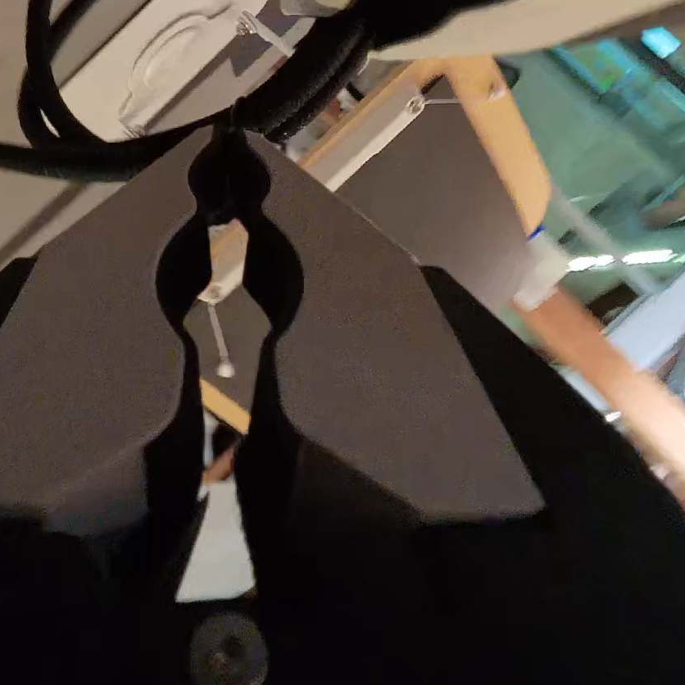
- What distance is the spot at pixel (40, 79) from the camera at?
- Approximately 16.7 cm.
- The spot at pixel (324, 352) vs the white plate located at (188, 30): is the first one farther from the camera? Yes or no?
- No.
- Distance from the spot at pixel (324, 518) to the spot at pixel (324, 352)?
- Approximately 1.9 cm.
- Along the viewing direction, how far away is the spot at pixel (9, 517)?
- Approximately 6.3 cm.
